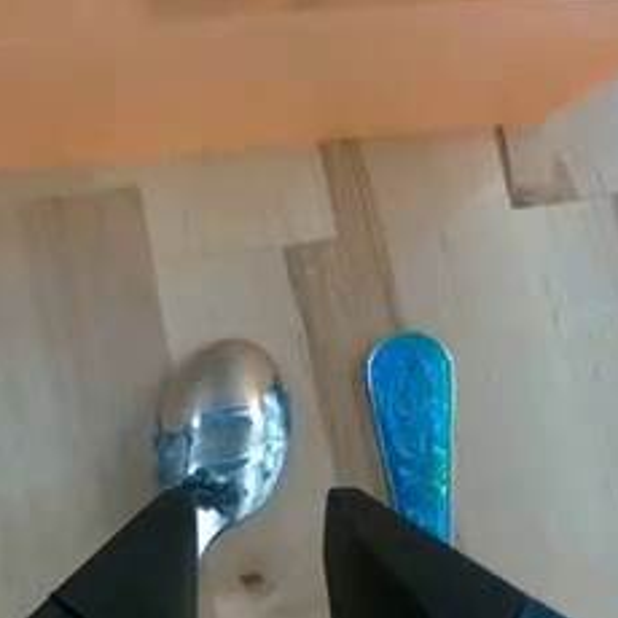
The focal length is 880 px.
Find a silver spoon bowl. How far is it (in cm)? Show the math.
Location: (224, 425)
Opposite edges: (186, 369), (264, 504)
Size in pixels = sqrt((264 - 186)**2 + (504 - 369)**2) = 156 px
Real size ~ 3.5 cm
Depth = focal length * real size / size in pixels = 880 * 3.5 / 156 = 19.7 cm
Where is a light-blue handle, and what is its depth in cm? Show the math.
Location: (409, 433)
Opposite edges: (374, 436), (455, 436)
Size in pixels = 455 - 374 = 81 px
Real size ~ 1.8 cm
Depth = focal length * real size / size in pixels = 880 * 1.8 / 81 = 19.6 cm
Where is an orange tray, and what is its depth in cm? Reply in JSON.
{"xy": [14, 71], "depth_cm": 14.6}
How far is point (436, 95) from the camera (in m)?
0.183
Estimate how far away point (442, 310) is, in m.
0.206
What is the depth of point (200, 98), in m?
0.168
